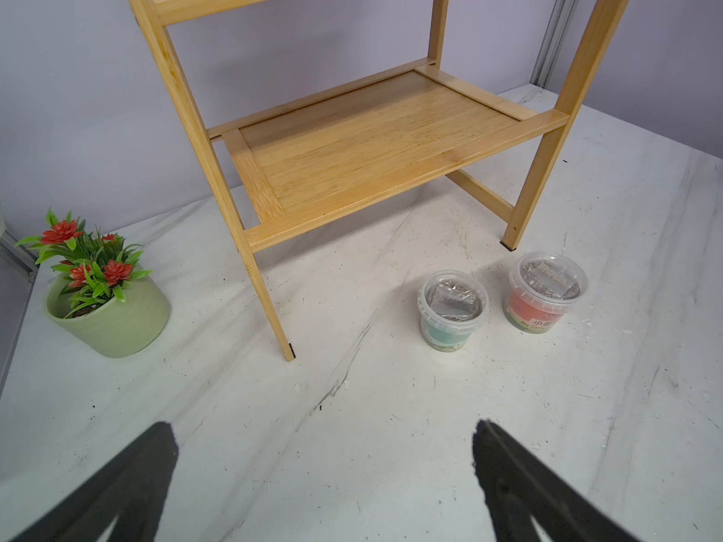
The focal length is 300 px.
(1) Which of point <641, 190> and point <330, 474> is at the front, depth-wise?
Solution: point <330, 474>
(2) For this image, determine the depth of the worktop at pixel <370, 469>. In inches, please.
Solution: roughly 11.5 in
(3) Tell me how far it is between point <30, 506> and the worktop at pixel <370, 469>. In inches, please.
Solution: roughly 13.3 in
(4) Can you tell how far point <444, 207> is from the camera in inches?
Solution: roughly 20.6 in
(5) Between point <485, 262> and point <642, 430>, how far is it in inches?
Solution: roughly 8.6 in
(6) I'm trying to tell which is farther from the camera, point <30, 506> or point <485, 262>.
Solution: point <485, 262>
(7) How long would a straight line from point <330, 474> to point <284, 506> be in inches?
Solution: roughly 1.9 in
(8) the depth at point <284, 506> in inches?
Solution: roughly 10.7 in
